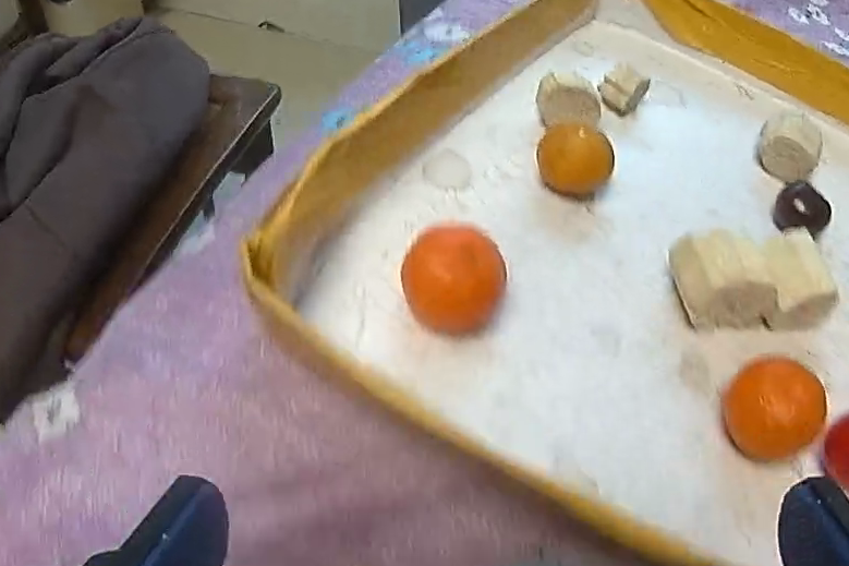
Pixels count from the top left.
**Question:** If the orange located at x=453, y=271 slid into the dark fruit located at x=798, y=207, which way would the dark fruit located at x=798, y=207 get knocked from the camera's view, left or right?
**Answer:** right

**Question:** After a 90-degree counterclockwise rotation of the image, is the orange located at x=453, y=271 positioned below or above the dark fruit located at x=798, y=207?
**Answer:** below

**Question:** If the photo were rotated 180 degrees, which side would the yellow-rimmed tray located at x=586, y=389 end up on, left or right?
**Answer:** left

